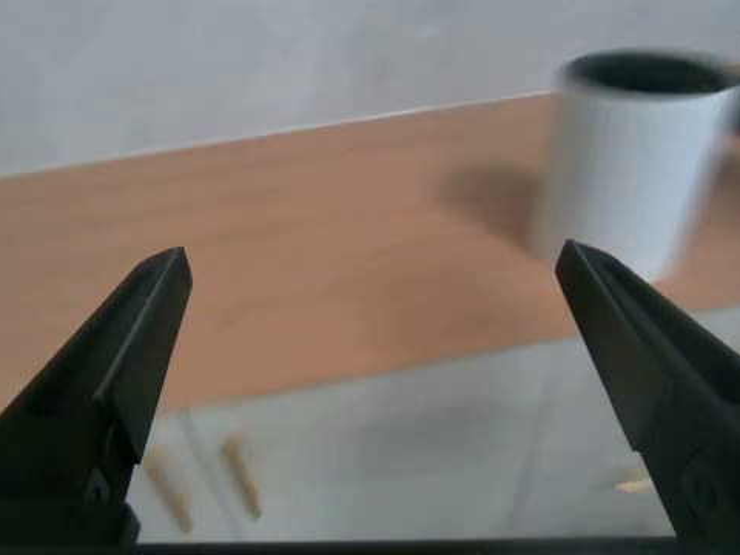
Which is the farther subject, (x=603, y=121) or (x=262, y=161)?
(x=262, y=161)

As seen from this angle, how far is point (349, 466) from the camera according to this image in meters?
0.574

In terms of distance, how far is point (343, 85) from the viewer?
90.2 centimetres

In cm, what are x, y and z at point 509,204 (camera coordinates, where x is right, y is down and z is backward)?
(18.1, -9.6, -67.2)

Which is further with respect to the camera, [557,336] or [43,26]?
[43,26]

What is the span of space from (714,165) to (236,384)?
726mm

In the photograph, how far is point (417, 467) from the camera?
24.27 inches

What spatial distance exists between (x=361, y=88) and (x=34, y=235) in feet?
1.929

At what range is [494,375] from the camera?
1.744 ft

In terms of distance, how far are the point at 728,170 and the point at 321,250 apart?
587 millimetres

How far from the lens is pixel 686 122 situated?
423 millimetres

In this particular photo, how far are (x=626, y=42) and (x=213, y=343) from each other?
96.7cm

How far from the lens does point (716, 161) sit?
2.474 feet

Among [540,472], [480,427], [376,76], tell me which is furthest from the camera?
[376,76]

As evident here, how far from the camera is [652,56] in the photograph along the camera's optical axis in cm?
49.9

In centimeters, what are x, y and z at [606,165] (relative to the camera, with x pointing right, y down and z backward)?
(21.0, -10.0, -46.0)

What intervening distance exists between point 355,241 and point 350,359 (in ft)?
0.647

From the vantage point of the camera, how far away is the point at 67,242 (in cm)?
64.2

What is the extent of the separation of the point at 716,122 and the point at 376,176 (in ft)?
1.410

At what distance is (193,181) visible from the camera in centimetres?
77.5

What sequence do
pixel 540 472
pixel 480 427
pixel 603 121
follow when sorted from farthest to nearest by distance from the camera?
pixel 540 472 → pixel 480 427 → pixel 603 121

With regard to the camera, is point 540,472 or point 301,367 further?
point 540,472

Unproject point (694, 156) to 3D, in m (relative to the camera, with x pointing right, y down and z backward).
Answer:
(0.278, -0.104, -0.446)
